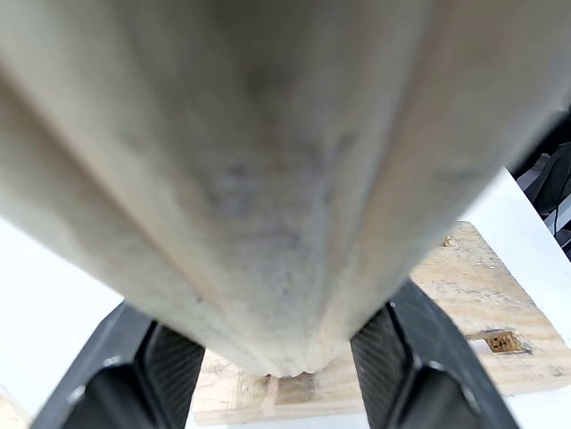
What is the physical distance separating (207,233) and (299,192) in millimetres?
17

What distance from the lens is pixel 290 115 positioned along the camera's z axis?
3.2 centimetres

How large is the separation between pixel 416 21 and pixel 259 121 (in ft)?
0.062

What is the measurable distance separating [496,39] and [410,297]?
0.051m

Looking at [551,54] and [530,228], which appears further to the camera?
[530,228]

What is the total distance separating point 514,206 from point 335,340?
38.9cm

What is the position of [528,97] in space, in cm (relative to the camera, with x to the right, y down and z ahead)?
(2.9, -1.6, 3.2)

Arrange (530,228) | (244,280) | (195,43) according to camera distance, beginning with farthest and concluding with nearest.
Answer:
(530,228)
(244,280)
(195,43)

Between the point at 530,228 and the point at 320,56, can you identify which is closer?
the point at 320,56

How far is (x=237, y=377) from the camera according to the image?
4.49 inches

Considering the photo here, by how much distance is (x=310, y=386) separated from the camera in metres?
0.114

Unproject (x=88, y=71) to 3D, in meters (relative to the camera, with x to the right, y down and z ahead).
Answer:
(-0.022, -0.017, 0.030)

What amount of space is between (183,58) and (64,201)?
0.028 meters

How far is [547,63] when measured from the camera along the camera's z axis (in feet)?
0.099

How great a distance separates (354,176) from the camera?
38 millimetres

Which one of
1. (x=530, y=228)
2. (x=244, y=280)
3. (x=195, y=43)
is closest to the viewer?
(x=195, y=43)

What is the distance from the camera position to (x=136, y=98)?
3.1 centimetres

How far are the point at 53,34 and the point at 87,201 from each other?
0.82 inches

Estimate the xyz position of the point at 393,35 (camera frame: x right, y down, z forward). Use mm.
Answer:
(11, -20, 28)

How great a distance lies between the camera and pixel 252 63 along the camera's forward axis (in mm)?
29

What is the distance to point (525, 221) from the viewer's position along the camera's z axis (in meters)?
0.328

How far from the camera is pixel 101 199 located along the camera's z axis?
0.130 feet

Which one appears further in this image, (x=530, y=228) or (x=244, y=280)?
(x=530, y=228)
